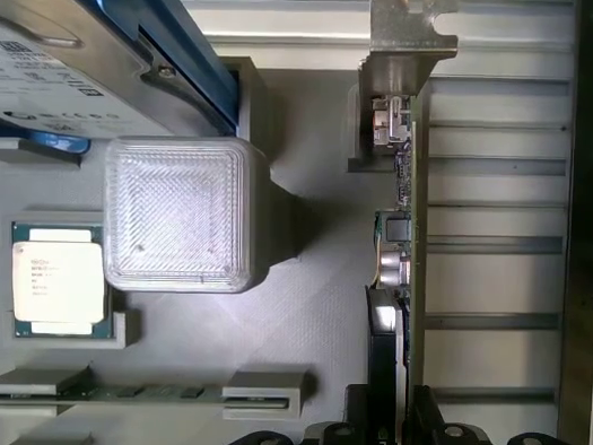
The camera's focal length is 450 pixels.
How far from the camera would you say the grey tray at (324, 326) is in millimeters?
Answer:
221 millimeters
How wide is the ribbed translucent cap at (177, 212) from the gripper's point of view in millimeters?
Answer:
30 millimeters
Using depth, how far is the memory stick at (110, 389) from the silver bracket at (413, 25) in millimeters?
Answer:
208 millimeters
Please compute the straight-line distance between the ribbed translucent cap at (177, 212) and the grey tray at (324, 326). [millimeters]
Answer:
147 millimeters
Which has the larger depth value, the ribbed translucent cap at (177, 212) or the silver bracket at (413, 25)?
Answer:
the silver bracket
